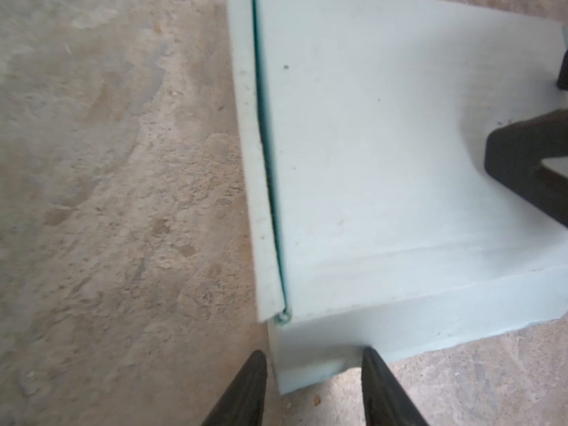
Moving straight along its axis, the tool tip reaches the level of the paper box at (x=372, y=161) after 20 mm.
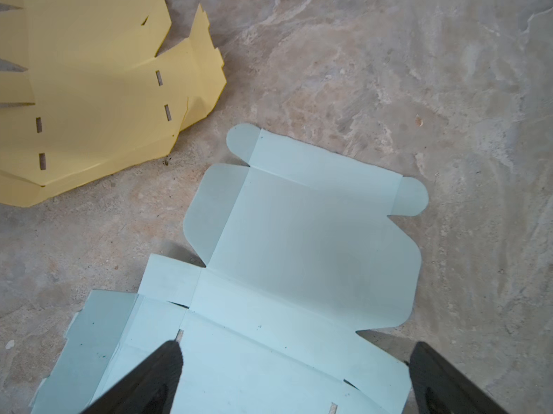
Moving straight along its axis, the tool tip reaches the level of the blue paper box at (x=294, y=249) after 126 mm.
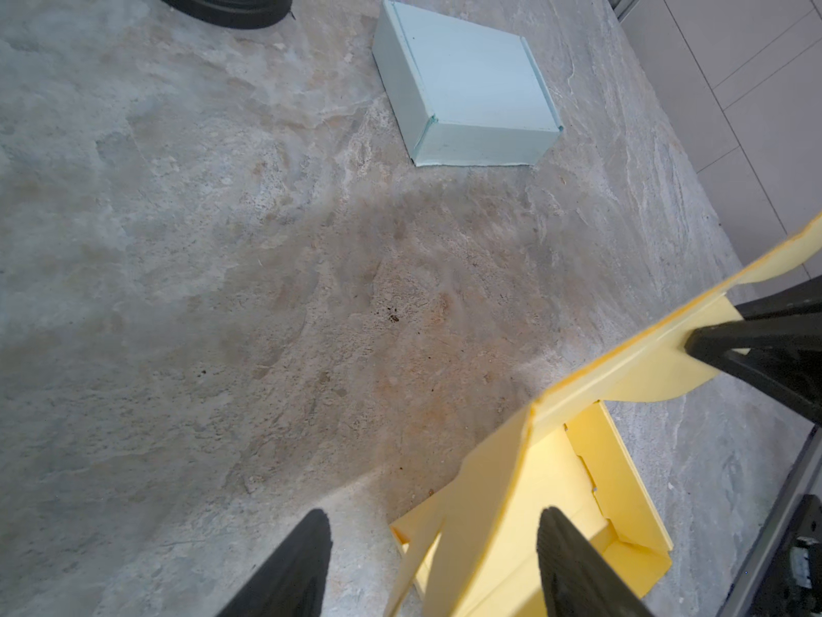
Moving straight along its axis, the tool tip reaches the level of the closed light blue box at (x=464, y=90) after 270 mm.
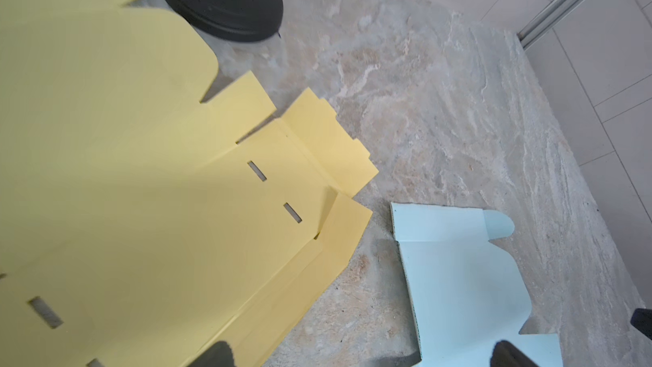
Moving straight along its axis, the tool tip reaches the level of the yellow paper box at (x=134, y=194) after 111 mm.
